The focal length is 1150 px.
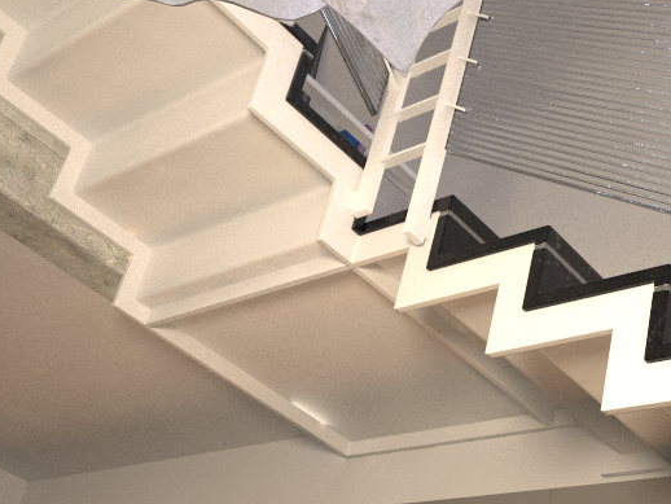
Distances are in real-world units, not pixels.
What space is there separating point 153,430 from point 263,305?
4.51 ft

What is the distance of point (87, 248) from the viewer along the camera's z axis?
3256 millimetres

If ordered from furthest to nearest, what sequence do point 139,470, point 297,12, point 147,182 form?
point 139,470
point 147,182
point 297,12

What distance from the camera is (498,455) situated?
3321 mm

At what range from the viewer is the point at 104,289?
3.43m

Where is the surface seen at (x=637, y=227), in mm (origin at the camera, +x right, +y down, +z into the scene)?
(917, -75, 3449)

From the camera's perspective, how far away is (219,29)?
278 cm

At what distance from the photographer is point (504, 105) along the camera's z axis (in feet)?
8.46

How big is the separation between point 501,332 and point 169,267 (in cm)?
128

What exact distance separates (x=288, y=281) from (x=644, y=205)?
1.06 metres

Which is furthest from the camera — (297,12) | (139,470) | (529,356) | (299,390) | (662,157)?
(139,470)

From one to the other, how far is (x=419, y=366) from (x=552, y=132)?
3.32 feet

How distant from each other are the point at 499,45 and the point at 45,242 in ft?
4.56

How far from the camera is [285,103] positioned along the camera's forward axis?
107 inches

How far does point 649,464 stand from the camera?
9.51 ft

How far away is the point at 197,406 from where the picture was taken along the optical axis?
401cm

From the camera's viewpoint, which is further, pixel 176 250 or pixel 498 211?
pixel 498 211

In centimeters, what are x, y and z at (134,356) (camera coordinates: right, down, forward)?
(-66, 35, 379)

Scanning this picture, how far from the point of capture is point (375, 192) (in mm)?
2765

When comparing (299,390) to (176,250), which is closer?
(176,250)

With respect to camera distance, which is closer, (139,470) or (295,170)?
(295,170)

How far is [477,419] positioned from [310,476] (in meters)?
0.74

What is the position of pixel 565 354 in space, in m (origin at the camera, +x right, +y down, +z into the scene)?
(0.46, 0.20, 2.27)
